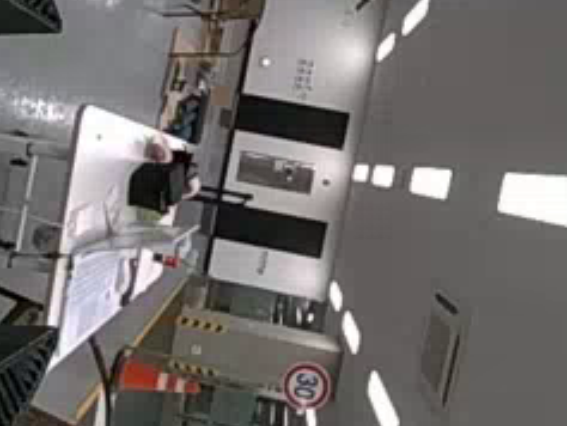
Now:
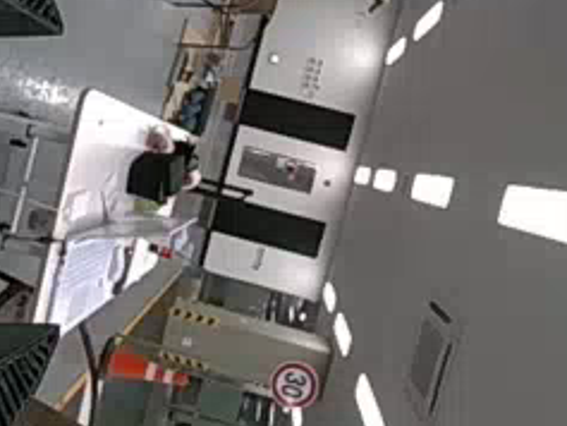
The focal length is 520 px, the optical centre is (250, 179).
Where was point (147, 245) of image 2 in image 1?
[151, 255]
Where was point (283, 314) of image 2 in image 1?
[290, 316]
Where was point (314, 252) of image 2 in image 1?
[317, 253]
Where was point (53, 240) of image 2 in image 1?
[60, 255]
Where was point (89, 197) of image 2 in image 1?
[92, 211]
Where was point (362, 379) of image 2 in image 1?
[373, 375]
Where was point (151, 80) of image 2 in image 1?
[145, 91]
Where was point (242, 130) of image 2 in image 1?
[238, 135]
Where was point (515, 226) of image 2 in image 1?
[515, 213]
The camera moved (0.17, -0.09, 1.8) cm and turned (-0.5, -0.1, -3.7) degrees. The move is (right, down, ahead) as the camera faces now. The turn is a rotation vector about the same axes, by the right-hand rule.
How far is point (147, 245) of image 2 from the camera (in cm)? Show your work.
In image 1: (151, 255)
Lens distortion: small
With the camera's turn undone = (151, 255) rotated by (0.5, 0.1, 3.7) degrees = (148, 244)
Disparity in x = 148 - 147 = 1 px, too small to triangulate
Depth ≈ 194.7 cm
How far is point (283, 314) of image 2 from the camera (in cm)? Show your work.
In image 1: (290, 316)
Lens distortion: small
With the camera's turn undone = (290, 316) rotated by (0.5, 0.1, 3.7) degrees = (282, 313)
Disparity in x = 282 - 283 = -1 px, too small to triangulate
Depth ≈ 947.2 cm
